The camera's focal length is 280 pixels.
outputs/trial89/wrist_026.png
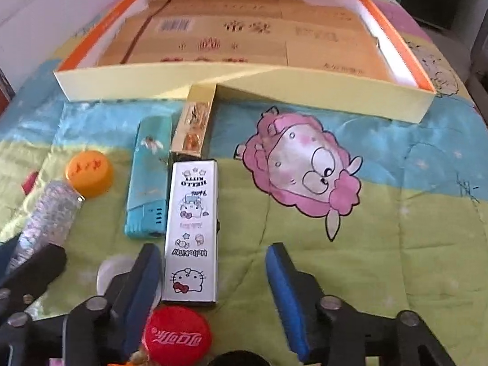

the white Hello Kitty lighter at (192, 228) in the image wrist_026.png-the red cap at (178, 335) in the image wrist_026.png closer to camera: The red cap
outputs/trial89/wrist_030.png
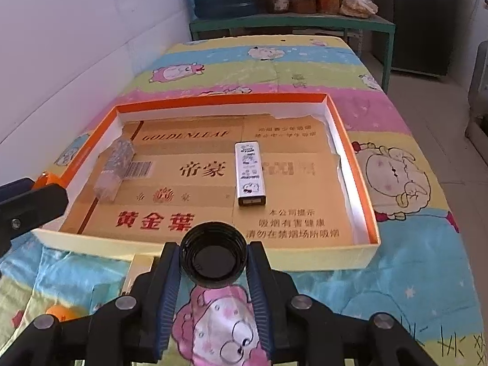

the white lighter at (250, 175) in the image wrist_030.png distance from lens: 10.1 in
